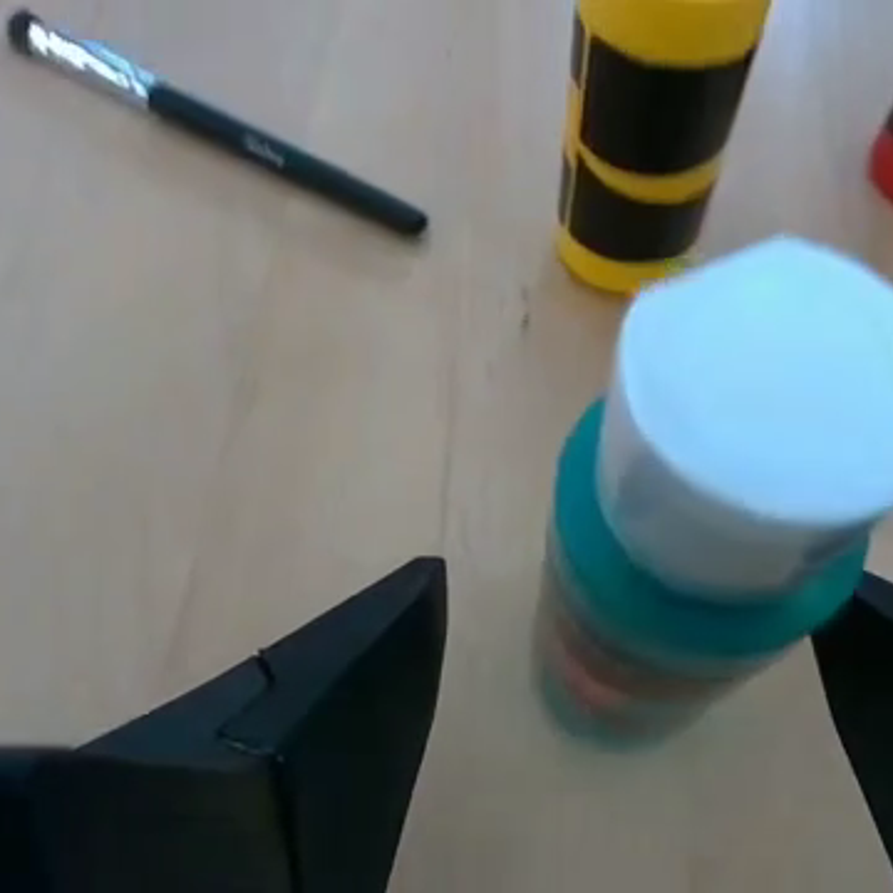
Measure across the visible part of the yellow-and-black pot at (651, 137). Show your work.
Real span ≈ 3.2 cm
Edge pixels: (563, 135), (723, 150)
Span in the image = √((723 − 563)² + (150 − 135)²) = 161 px
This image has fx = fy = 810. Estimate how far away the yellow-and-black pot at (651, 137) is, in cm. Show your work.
Distance = focal length × real span ÷ span in the image = 810 × 3.2 ÷ 161 = 16.1 cm
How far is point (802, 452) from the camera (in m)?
0.06
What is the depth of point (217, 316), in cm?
18.0
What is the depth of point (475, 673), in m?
0.15
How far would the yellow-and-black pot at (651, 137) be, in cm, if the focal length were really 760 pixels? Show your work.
Distance = focal length × real span ÷ span in the image = 760 × 3.2 ÷ 161 = 15.1 cm
